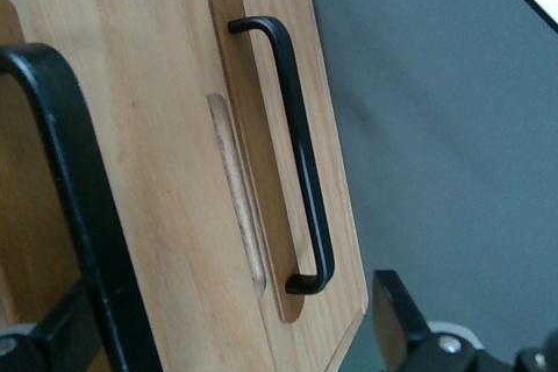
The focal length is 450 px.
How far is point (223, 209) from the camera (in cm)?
22.7
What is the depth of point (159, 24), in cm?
20.2
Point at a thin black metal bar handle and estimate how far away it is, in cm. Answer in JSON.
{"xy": [48, 83], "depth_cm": 11.7}
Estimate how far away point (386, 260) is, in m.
0.385
